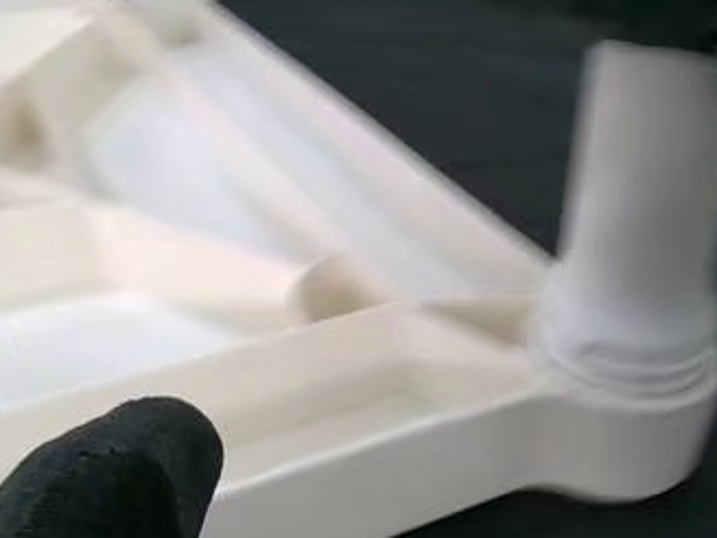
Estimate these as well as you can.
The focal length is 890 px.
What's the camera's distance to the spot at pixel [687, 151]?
7.0 in
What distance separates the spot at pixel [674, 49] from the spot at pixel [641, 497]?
4.6 in
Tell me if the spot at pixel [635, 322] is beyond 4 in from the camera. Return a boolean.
true
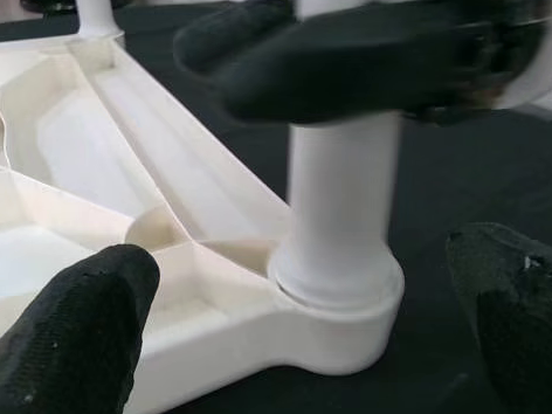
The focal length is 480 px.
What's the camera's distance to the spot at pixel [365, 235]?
6.7 in
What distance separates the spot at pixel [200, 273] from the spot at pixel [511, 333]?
5.7 in
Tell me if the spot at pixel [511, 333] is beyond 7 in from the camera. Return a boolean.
false
